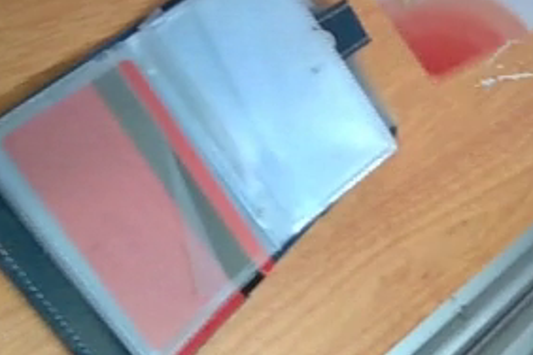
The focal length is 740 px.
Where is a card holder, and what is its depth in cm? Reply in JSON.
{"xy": [127, 195], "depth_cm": 24.6}
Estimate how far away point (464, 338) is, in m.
0.329
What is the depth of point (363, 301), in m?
0.302
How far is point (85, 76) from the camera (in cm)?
24.8
